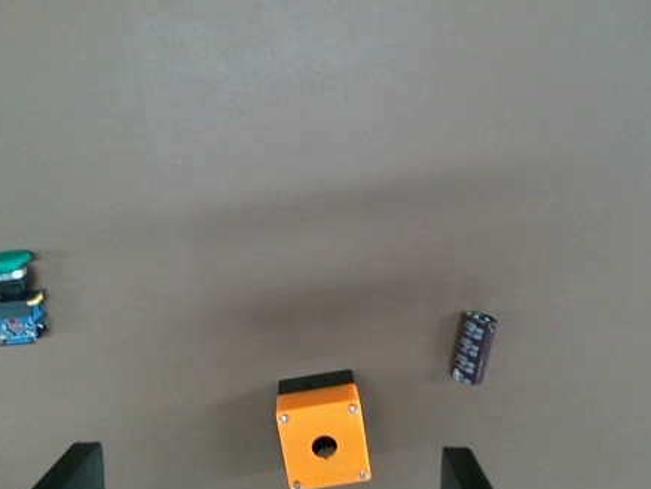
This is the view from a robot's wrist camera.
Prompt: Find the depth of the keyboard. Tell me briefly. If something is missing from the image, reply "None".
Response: None

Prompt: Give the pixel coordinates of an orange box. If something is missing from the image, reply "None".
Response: (323, 442)

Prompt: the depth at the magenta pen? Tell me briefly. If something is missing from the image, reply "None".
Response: None

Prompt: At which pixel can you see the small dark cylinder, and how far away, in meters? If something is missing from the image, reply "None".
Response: (474, 347), 0.516 metres

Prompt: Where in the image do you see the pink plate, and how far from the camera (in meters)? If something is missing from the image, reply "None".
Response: None

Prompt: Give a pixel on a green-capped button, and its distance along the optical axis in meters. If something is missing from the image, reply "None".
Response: (12, 296), 0.491 metres

